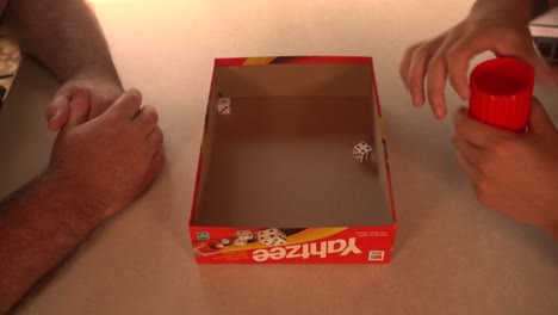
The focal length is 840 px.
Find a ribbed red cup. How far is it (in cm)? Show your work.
Pixel: (502, 93)
Edge pixels: (498, 59), (504, 128)
Span in the image = √((504 - 498)² + (128 - 59)²) = 69 px
True span ≈ 7.0 cm
Depth = focal length · true span / span in the image = 840 · 7.0 / 69 = 85.2 cm
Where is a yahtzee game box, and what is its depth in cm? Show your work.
Pixel: (292, 165)
Edge pixels: (285, 260), (302, 57)
Span in the image = √((302 - 285)² + (260 - 57)²) = 204 px
True span ≈ 24.6 cm
Depth = focal length · true span / span in the image = 840 · 24.6 / 204 = 101.3 cm
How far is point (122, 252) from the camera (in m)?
0.946
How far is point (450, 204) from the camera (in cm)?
96.6
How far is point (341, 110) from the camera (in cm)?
108.8
